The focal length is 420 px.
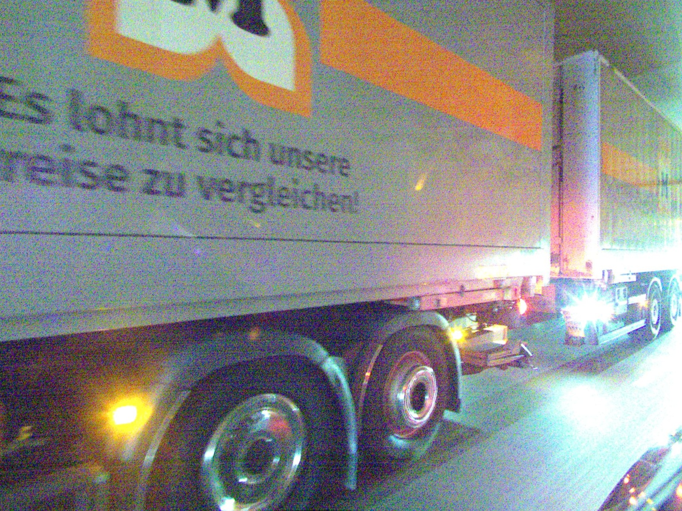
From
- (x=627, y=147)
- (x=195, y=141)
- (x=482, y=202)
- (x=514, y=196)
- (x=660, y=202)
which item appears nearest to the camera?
(x=195, y=141)

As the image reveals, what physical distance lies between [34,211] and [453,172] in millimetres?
2616

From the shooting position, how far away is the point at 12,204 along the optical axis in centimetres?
127

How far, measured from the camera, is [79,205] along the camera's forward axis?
54.6 inches

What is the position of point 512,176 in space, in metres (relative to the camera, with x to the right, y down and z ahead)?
(1.50, -0.67, 3.83)

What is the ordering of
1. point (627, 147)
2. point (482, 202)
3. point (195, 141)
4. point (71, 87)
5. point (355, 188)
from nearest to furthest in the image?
point (71, 87) < point (195, 141) < point (355, 188) < point (482, 202) < point (627, 147)

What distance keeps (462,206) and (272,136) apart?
5.77 ft

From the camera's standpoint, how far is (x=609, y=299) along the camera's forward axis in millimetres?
6285

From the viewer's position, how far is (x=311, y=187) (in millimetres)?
2231

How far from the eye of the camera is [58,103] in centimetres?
144

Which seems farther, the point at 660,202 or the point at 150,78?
the point at 660,202

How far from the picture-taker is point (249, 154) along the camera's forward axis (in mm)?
1831

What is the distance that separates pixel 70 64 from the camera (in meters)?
1.35

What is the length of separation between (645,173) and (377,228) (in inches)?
253

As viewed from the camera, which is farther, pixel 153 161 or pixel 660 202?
pixel 660 202

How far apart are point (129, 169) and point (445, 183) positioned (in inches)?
87.0

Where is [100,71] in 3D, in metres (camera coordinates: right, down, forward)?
(-0.83, -0.61, 1.40)

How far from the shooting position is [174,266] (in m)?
1.56

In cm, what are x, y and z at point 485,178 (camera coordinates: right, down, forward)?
(115, -59, 347)

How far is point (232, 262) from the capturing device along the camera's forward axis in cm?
176

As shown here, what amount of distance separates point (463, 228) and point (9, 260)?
281 centimetres

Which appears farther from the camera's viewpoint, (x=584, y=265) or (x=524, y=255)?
(x=584, y=265)

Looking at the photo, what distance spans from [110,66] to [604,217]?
19.1 feet
